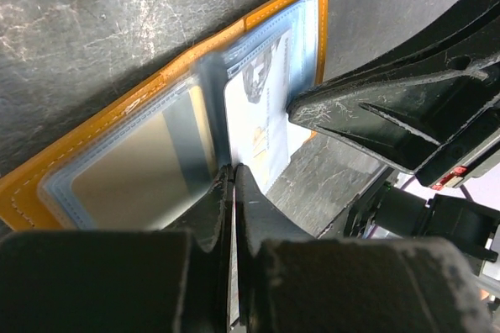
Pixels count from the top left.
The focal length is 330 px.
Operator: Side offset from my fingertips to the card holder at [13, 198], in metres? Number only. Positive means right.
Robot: -0.057
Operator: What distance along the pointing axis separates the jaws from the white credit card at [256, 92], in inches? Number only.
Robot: 0.9
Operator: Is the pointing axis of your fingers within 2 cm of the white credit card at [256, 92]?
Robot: No
